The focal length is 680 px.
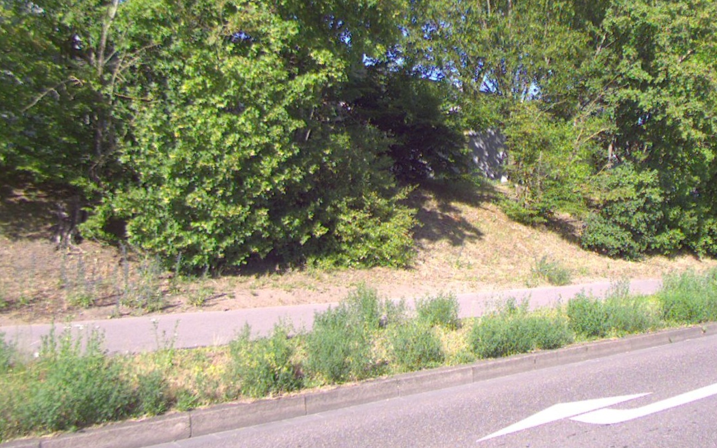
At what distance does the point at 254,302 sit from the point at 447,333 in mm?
3316

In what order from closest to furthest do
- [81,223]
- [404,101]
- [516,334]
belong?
1. [516,334]
2. [81,223]
3. [404,101]

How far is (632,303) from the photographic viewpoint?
959 centimetres

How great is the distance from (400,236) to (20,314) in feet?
22.1

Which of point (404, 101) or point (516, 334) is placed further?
point (404, 101)

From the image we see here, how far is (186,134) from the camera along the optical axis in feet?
32.3

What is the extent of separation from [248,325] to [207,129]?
3110mm

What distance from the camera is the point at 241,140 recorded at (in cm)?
1030

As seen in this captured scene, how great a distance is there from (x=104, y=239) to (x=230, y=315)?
3171 millimetres

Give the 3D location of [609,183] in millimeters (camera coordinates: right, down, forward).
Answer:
(6582, -1017, 17349)

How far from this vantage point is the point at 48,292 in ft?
30.1

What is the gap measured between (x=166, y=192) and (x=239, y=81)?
1.88m

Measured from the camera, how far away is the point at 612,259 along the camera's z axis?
681 inches

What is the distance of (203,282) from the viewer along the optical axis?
10.4m

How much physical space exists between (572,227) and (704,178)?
249 inches

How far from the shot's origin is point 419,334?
7.78 meters

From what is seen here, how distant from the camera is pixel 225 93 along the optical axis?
10.3m

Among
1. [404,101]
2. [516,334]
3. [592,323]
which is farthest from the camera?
[404,101]

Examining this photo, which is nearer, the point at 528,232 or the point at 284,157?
the point at 284,157

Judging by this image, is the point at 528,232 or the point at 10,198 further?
the point at 528,232

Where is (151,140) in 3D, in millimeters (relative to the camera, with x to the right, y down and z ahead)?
(-3003, -1175, 10112)

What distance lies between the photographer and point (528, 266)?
49.5 ft

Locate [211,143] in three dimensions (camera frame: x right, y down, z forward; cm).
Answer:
(-213, -114, 1011)
